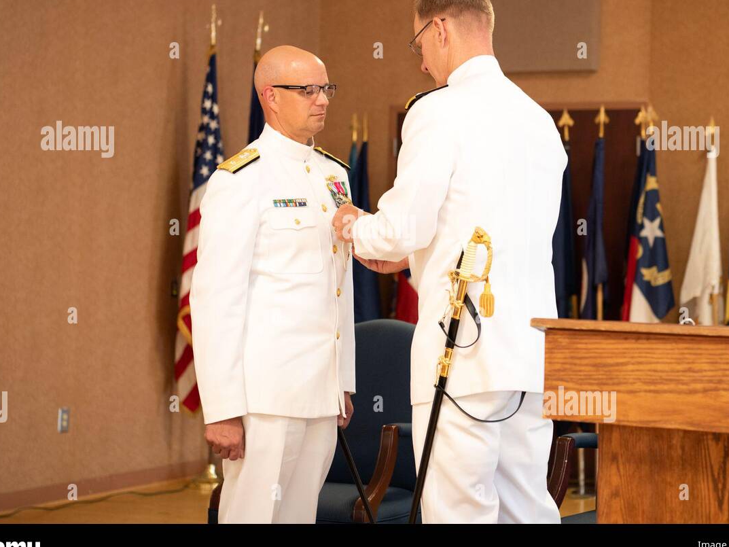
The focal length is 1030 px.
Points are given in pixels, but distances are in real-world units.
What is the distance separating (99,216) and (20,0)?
1173 mm

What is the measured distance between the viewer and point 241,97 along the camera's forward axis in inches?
267

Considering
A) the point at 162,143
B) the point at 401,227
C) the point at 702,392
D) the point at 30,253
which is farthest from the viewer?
the point at 162,143

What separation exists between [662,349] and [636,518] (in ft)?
1.19

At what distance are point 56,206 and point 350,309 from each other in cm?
288

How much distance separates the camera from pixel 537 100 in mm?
6848

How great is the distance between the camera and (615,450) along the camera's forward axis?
1.91 m

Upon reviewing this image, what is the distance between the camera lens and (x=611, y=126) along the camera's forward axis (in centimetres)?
666

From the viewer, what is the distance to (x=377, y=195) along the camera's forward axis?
7.31 meters

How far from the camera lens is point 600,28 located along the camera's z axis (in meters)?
6.79

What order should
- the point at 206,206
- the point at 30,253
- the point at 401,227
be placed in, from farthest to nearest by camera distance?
the point at 30,253 → the point at 206,206 → the point at 401,227

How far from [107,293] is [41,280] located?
494 millimetres

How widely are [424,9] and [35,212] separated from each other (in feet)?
10.6

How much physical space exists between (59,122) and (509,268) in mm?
3558

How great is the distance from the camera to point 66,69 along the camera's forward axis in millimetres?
5231

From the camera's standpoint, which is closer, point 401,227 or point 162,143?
point 401,227

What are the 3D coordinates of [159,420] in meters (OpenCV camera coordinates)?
(-1.20, 0.86, 6.06)

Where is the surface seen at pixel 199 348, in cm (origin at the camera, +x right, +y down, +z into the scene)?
(-40, 18, 252)

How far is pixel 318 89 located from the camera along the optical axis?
266cm

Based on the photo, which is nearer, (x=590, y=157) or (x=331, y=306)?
(x=331, y=306)

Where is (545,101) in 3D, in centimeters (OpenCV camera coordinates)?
(120, -114, 683)

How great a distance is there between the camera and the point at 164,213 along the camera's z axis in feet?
19.7
